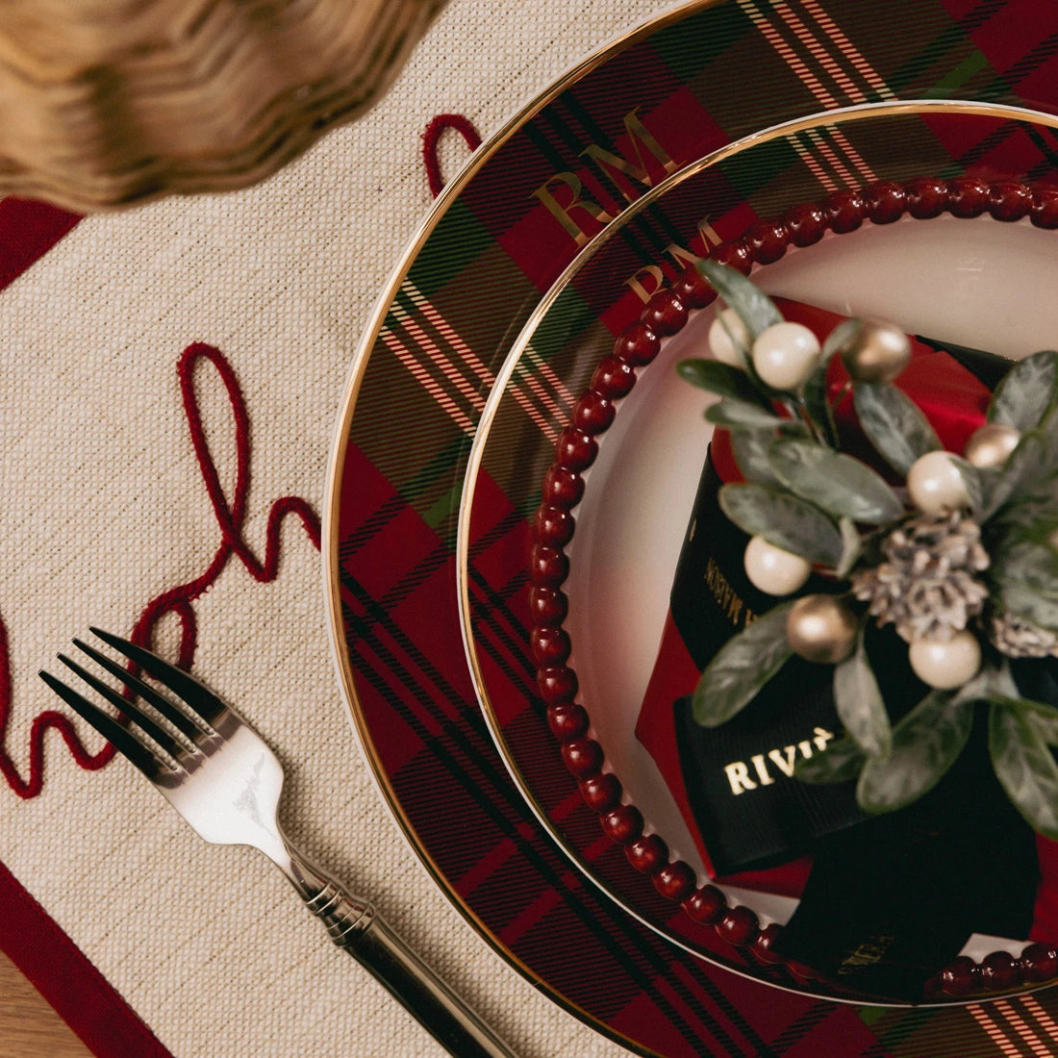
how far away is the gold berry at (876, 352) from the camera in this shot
Around 27.9cm
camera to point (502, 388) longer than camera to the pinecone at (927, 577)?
Yep
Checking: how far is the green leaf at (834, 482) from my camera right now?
Around 25.8cm
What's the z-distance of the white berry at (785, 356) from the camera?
Around 27.0cm
